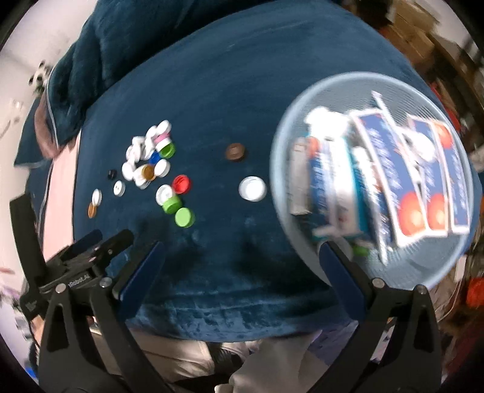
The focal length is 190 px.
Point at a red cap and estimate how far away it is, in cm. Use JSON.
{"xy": [180, 184], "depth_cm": 26.4}
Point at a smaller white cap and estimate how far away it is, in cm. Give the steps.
Location: (253, 189)
Edge pixels: (238, 188), (266, 188)
Size in pixels = 266 − 238 = 28 px
True size ≈ 3.4 cm
Depth = focal length × true size ÷ size in pixels = 190 × 3.4 ÷ 28 = 23.1 cm
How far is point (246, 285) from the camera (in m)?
0.21
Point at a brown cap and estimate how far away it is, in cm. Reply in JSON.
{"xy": [236, 150], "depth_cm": 24.9}
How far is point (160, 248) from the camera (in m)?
0.10
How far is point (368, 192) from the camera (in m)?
0.12
